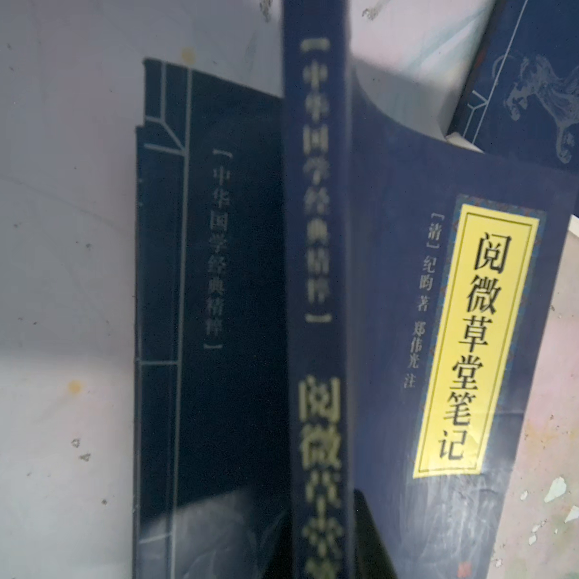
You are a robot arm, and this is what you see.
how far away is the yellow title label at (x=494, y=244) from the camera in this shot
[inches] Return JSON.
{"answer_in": 4.3}
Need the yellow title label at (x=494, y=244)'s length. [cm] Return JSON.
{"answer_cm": 8.8}
